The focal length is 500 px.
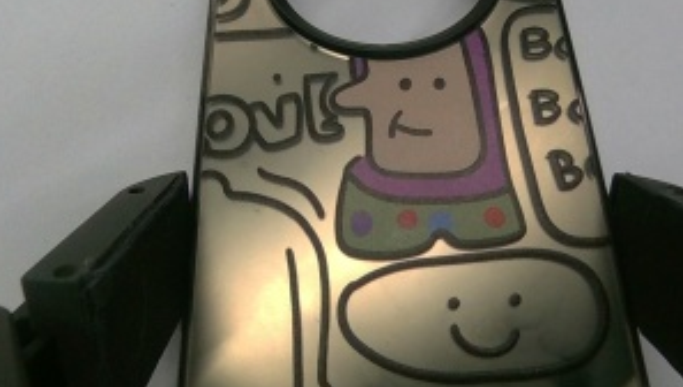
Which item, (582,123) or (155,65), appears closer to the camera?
(582,123)

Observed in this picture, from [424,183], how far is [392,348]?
0.03 metres

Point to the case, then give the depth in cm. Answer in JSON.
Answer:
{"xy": [410, 263], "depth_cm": 8.0}

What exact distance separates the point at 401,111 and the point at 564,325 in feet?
0.14

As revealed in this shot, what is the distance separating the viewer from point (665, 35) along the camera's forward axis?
0.413ft

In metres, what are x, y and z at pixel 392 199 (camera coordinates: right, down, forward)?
(0.008, 0.001, 0.084)

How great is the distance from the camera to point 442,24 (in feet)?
0.41

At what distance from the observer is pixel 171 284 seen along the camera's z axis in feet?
0.26

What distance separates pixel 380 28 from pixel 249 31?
0.131 feet

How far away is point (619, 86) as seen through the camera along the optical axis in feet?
0.39

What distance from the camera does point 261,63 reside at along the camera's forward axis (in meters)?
0.09

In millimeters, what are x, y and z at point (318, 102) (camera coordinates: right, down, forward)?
(-4, -16, 90)

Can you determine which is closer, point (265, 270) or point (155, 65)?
point (265, 270)

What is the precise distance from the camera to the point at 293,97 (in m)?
0.09

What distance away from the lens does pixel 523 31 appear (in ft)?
0.32

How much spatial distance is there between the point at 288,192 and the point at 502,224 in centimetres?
3.6

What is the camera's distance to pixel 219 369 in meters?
0.08

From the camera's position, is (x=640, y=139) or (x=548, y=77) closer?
(x=548, y=77)
